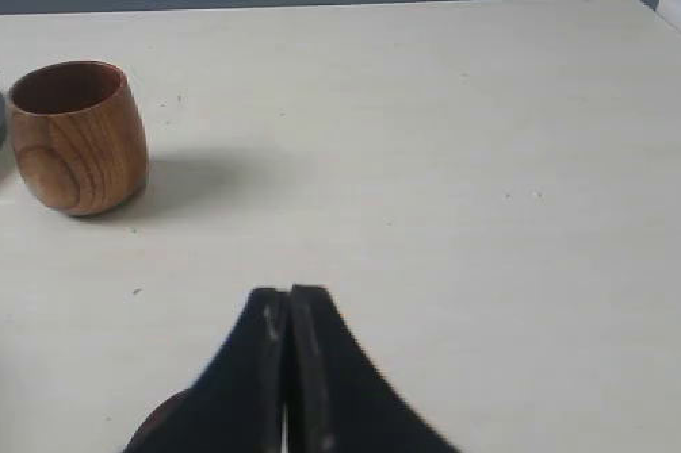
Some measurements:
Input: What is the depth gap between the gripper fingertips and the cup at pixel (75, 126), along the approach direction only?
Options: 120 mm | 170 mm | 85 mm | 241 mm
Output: 241 mm
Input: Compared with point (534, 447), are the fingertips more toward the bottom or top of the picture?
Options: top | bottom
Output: top
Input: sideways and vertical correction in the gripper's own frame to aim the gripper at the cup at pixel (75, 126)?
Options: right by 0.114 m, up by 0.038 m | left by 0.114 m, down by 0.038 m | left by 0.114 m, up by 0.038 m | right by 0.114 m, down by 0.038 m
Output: left by 0.114 m, down by 0.038 m
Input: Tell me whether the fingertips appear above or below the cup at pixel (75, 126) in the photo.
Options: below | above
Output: below
